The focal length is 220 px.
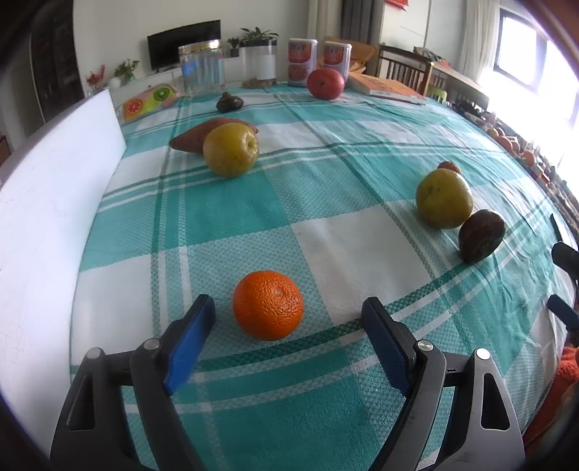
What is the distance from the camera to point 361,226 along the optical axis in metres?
0.15

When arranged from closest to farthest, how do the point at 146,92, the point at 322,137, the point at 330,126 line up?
the point at 322,137 → the point at 330,126 → the point at 146,92

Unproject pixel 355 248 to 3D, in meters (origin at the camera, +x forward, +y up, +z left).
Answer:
(0.142, -0.006, -0.045)

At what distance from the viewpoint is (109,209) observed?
16.2cm

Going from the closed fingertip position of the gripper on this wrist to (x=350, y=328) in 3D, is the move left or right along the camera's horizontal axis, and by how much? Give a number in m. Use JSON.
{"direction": "right", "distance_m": 0.035}

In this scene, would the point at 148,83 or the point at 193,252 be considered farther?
the point at 148,83

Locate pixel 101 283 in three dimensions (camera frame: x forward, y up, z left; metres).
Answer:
(0.117, -0.031, 0.131)

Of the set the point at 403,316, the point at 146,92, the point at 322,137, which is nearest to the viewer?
the point at 403,316

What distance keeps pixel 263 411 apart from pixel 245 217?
0.405ft

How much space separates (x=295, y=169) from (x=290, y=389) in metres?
0.17

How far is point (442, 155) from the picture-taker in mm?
250

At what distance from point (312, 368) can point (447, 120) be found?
0.61 metres

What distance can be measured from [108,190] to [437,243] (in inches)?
12.46

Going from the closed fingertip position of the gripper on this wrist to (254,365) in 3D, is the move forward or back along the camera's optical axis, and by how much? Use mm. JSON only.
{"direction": "back", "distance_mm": 33}

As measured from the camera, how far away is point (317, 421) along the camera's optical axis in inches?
3.10

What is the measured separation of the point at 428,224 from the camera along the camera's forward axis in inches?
6.24

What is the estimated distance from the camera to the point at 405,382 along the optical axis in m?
0.06

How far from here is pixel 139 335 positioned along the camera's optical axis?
0.10 m

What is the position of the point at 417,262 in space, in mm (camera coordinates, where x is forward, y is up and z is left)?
(135, -16, -91)

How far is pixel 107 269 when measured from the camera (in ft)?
0.41

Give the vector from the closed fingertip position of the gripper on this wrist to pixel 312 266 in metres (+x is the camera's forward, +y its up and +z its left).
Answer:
(0.004, 0.019, -0.016)

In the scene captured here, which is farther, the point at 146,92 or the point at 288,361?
the point at 146,92

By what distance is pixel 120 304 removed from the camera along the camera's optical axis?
11.0cm

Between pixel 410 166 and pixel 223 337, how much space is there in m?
0.24

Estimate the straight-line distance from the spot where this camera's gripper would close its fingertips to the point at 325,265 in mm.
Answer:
31

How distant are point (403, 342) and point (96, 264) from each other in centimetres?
20.1

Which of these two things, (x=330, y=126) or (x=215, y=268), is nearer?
(x=215, y=268)
